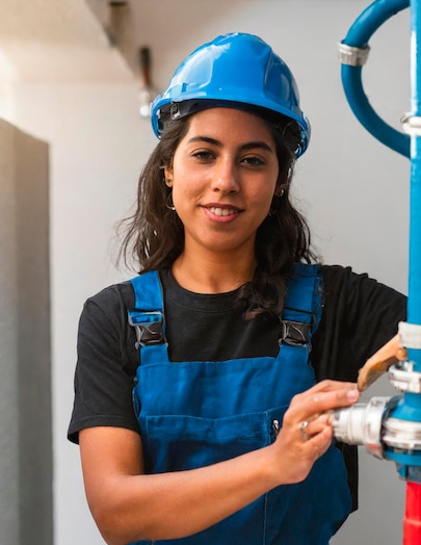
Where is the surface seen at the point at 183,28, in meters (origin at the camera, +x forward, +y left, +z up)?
(1.90, 0.07, 0.63)

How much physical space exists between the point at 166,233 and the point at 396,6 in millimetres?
608

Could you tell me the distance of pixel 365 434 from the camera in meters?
0.73

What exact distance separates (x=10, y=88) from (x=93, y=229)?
432 mm

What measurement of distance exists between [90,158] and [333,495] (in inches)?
44.5

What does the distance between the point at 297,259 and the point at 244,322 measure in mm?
213

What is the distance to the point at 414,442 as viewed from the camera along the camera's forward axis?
69cm

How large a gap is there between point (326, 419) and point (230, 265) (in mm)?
567

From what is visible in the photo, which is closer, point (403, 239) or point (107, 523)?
point (107, 523)

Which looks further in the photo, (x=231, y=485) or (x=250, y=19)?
(x=250, y=19)

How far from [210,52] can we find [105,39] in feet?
2.12

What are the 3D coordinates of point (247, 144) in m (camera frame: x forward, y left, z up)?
(1.19, -0.06, 0.21)

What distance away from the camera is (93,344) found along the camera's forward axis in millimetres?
1212

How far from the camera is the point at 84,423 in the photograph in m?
1.15

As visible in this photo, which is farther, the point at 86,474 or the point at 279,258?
the point at 279,258

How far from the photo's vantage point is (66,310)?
78.5 inches

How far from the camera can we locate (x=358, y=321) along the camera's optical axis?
1270 mm

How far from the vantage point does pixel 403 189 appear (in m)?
1.89

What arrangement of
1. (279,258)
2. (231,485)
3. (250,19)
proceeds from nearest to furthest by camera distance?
(231,485), (279,258), (250,19)

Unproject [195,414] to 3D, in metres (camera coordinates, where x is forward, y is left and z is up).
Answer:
(1.19, 0.02, -0.23)

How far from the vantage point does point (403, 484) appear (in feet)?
6.25

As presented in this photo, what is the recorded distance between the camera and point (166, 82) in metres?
1.91

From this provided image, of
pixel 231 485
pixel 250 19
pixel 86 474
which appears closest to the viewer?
pixel 231 485
